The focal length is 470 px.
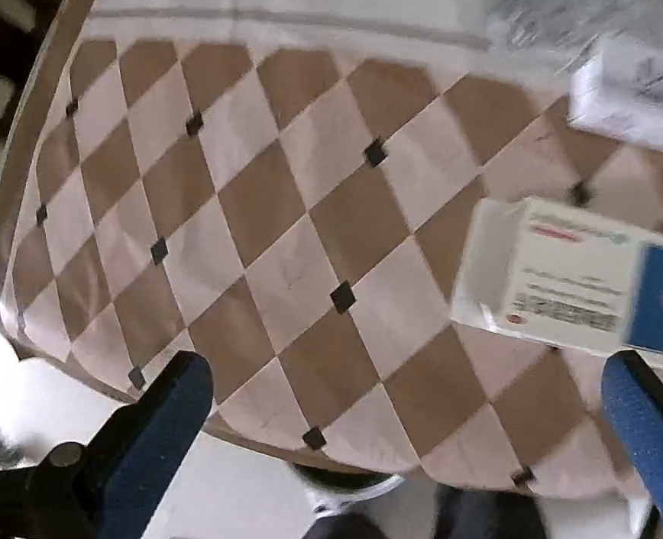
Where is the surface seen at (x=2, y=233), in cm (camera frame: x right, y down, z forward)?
(-24.4, -1.8, 28.1)

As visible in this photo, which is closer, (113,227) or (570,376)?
(570,376)

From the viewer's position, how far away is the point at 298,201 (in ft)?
0.775

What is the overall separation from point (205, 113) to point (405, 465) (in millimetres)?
217

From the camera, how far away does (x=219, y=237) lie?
244 mm

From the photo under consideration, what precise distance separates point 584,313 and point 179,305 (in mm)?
203

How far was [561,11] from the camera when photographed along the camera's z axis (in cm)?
21.4

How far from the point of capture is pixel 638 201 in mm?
200

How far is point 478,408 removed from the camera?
0.691 ft

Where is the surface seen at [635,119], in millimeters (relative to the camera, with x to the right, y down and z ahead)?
(149, -72, 188)

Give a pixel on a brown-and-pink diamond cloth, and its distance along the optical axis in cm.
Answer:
(279, 186), 23.9 cm

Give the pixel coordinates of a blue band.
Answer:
(658,298)

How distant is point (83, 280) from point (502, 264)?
9.47 inches

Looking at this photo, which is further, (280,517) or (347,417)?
(280,517)

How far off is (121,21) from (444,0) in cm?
22.2

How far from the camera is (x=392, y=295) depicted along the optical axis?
0.733ft

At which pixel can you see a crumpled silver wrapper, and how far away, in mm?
(563, 14), 214 mm

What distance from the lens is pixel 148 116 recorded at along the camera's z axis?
261 mm

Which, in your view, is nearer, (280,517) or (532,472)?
(532,472)

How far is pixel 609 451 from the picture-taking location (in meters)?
0.194
